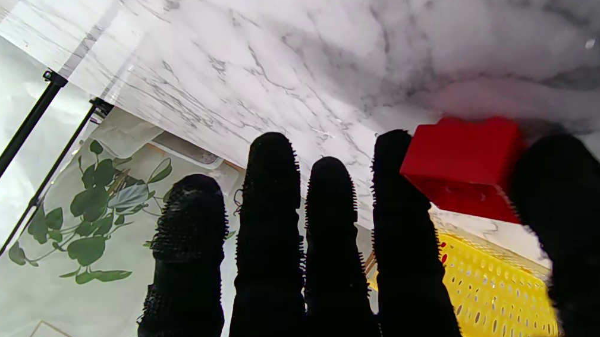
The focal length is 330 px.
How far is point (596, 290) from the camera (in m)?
0.05
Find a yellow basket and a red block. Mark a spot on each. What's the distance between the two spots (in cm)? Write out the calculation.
Yellow basket: pixel (499, 298), depth ≈ 24.9 cm
Red block: pixel (462, 156), depth ≈ 8.9 cm
Difference across the image ≈ 13.8 cm
Depth difference = 24.9 - 8.9 = 16.0 cm
Total distance = √(difference across the image² + depth difference²) = √(13.8² + 16.0²) = 21.1 cm
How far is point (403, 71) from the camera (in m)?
0.10
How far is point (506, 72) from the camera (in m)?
0.08
